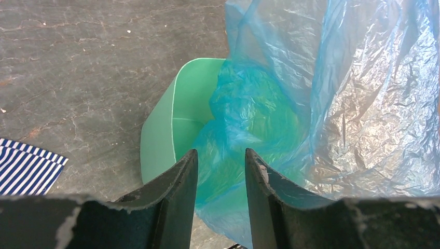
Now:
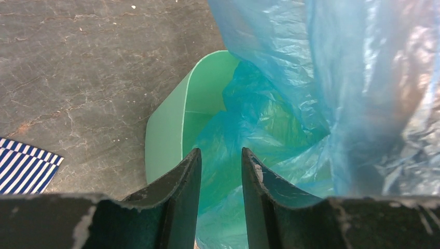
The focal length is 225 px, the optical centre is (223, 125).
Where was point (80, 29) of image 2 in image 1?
[84, 50]
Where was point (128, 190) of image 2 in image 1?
[126, 188]
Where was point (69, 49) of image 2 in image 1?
[74, 66]
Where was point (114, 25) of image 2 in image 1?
[112, 46]
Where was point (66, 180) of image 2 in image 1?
[70, 178]
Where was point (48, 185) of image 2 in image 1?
[54, 183]
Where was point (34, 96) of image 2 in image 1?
[44, 106]
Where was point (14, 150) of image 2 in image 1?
[26, 151]
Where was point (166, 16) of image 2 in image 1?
[157, 38]
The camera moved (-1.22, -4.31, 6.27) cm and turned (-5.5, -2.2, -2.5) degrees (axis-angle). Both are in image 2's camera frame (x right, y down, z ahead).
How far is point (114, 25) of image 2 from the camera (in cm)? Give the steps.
Match in image 1: (112, 46)
Lens distortion: small
With the camera's turn undone = (112, 46) rotated by (5.5, 2.2, 2.5) degrees = (122, 18)
Disparity in x = 122 − 114 = 8 px, too small to triangulate
Estimated depth ≈ 42.4 cm
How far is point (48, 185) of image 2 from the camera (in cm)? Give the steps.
Match in image 1: (54, 183)
Lens distortion: small
With the camera's turn undone = (54, 183) rotated by (5.5, 2.2, 2.5) degrees = (68, 152)
Disparity in y = 152 − 185 = -33 px
Pixels from centre = 152 − 125 = 27 px
Depth = (focal length × move down − pixels from centre × move ahead) / disparity = (225 × (-4.31) − 27 × 6.27) / (-33) = (-969.75 − 169.29) / (-33) = -1139.04 / (-33) = 34.5 cm
